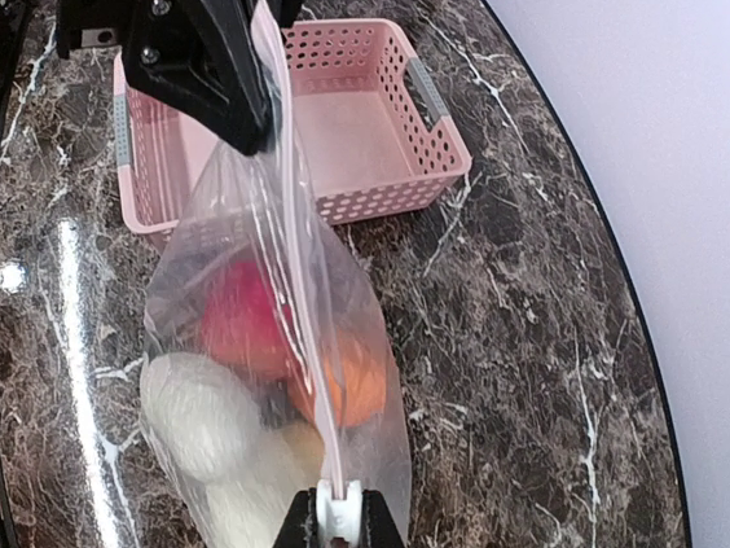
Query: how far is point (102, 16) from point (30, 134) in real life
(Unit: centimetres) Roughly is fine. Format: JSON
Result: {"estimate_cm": 37}
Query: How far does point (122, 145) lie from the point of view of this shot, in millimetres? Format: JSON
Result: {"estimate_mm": 306}
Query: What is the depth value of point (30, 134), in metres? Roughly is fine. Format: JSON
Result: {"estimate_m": 0.37}
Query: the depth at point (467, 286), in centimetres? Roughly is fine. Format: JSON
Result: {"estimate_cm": 43}
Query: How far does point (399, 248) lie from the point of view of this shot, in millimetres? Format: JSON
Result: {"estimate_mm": 430}
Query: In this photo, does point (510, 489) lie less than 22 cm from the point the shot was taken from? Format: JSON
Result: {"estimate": false}
